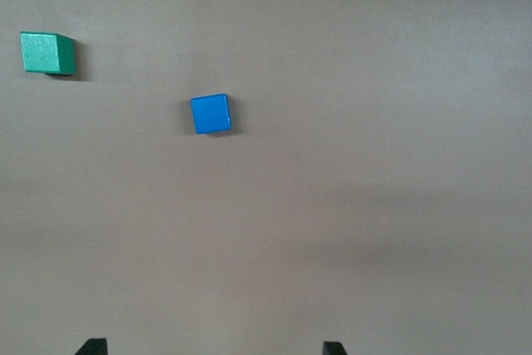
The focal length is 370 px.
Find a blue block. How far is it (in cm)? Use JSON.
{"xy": [210, 110], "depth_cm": 51.1}
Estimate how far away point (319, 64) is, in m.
0.536
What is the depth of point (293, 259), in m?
0.632
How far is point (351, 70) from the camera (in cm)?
53.8
